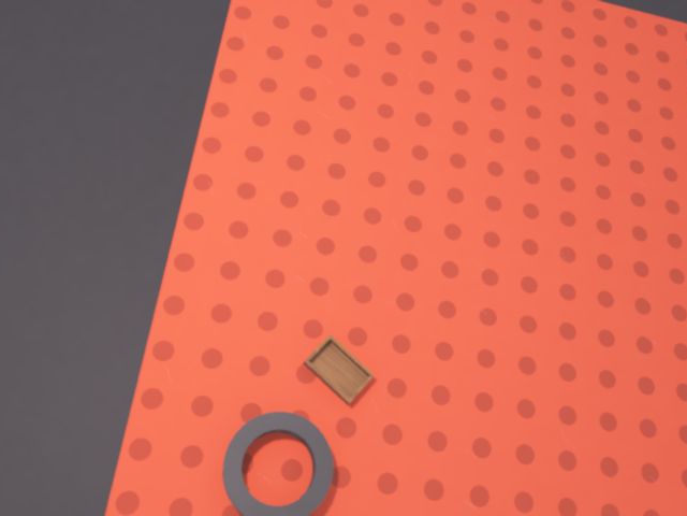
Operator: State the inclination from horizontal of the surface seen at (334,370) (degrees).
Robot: 0°.
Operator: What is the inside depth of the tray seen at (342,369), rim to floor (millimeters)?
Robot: 10 mm.
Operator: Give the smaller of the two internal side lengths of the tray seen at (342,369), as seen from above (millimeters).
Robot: 36 mm.
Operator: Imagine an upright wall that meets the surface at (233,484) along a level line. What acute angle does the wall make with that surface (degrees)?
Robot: 90°.
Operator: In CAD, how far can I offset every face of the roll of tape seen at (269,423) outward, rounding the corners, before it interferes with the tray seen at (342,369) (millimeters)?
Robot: 45 mm.
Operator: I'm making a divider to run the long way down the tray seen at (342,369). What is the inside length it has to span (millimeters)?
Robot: 61 mm.
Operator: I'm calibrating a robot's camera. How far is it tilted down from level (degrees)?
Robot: 66°.
